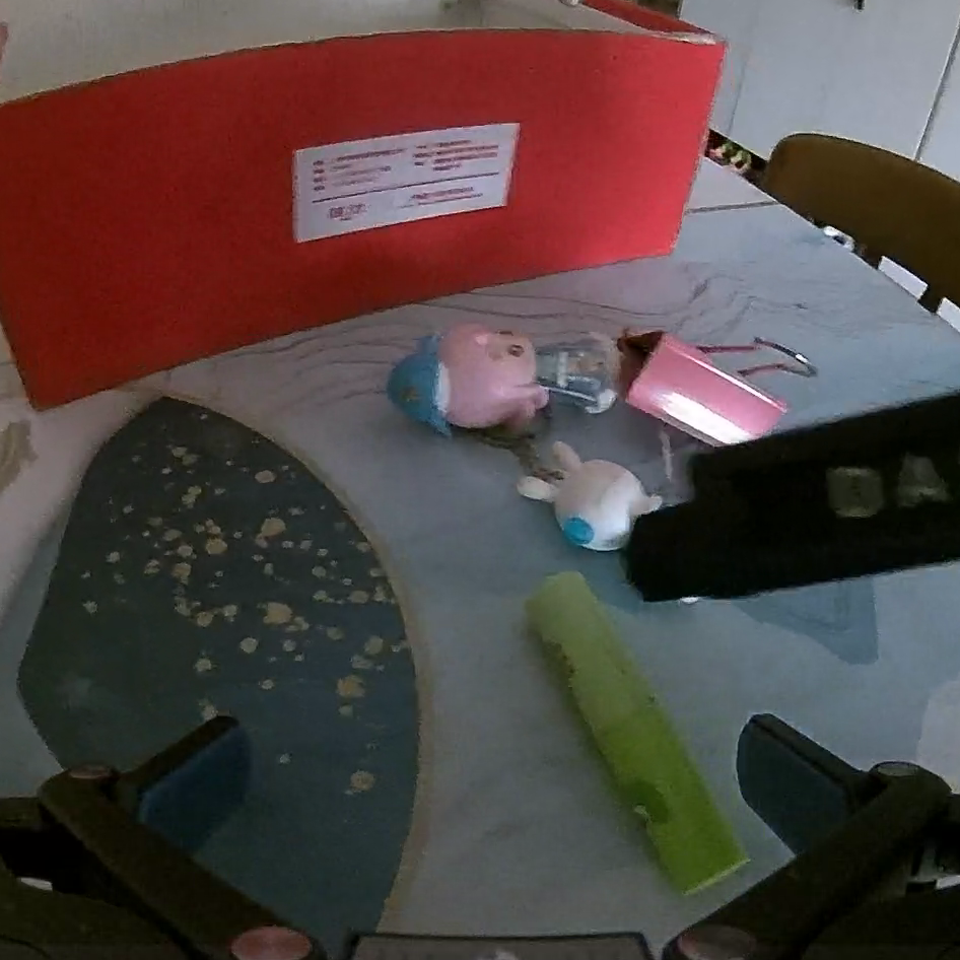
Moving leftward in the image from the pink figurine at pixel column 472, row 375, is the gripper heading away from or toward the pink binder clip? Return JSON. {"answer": "away from"}
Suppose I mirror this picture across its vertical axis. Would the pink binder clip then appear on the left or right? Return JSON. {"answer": "left"}
